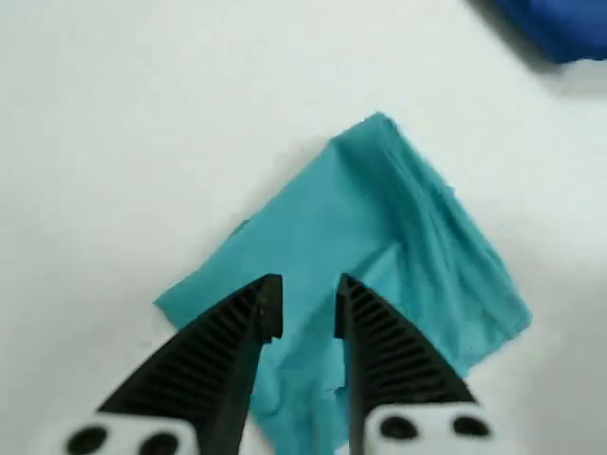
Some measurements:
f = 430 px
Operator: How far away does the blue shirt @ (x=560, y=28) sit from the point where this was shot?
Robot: ~8.7 in.
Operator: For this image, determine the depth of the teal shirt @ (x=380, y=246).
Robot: ~9.6 in.
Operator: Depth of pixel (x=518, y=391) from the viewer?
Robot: ~9.6 in.
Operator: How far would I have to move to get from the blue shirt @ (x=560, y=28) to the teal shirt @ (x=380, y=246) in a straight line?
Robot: ~5.7 in.
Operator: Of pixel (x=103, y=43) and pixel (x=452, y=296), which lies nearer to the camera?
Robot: Pixel (x=452, y=296).
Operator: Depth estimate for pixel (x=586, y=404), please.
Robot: ~9.4 in.
